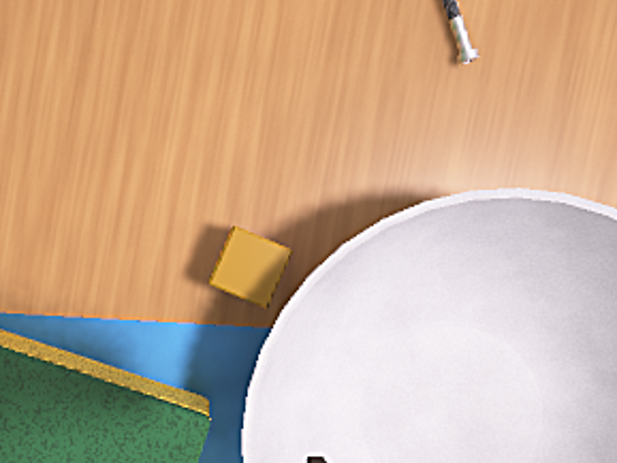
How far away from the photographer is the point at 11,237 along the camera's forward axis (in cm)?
24.9

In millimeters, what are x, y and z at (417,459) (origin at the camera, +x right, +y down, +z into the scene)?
(43, 93, 269)

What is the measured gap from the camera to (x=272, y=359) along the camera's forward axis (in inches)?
8.73

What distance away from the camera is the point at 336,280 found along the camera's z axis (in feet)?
0.77

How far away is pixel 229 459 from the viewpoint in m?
0.26

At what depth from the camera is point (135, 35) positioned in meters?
0.26

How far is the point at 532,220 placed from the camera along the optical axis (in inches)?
9.63

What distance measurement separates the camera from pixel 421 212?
225 millimetres

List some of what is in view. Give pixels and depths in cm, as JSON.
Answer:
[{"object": "bowl", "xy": [521, 410], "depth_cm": 27.6}, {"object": "bolt", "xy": [455, 18], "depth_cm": 27.4}, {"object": "sponge", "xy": [56, 449], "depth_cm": 21.7}, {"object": "cube", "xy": [250, 267], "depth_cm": 24.0}]

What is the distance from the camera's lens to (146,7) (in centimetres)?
26.1
